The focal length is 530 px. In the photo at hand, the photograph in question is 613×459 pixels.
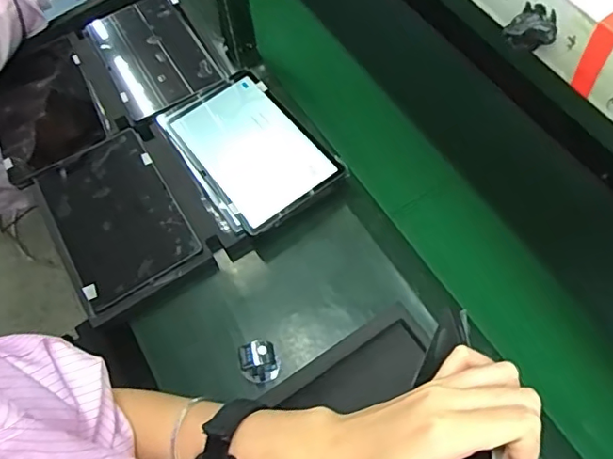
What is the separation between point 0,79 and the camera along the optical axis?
3.222 feet

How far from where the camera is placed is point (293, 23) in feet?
3.310

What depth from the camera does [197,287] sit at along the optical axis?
2.552 ft

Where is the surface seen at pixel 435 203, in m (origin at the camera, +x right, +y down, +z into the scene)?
(0.190, -0.038, 0.782)

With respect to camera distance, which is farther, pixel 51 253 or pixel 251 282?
pixel 51 253

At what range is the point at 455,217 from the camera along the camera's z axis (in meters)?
0.772

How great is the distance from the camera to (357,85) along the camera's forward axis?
1034 millimetres

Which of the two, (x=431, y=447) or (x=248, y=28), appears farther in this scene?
(x=248, y=28)

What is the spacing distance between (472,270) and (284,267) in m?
0.265

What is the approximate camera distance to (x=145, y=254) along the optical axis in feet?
2.487

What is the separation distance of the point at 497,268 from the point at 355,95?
46.8 centimetres

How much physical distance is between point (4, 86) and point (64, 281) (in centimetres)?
88.3

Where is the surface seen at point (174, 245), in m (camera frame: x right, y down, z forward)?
(-0.188, 0.024, 0.755)

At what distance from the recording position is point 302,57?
102.0cm

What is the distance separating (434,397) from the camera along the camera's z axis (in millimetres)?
274

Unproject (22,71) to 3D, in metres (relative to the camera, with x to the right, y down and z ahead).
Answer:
(-0.536, -0.299, 0.998)

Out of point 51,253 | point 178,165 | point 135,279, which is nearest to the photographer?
point 135,279

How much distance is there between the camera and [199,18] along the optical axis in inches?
39.26

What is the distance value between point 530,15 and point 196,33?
776 mm

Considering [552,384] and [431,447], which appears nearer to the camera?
[431,447]

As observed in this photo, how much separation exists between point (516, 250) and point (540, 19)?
1.550 ft

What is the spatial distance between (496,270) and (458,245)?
0.202 ft

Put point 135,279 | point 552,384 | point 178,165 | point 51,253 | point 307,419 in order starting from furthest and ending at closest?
point 51,253 → point 178,165 → point 135,279 → point 552,384 → point 307,419
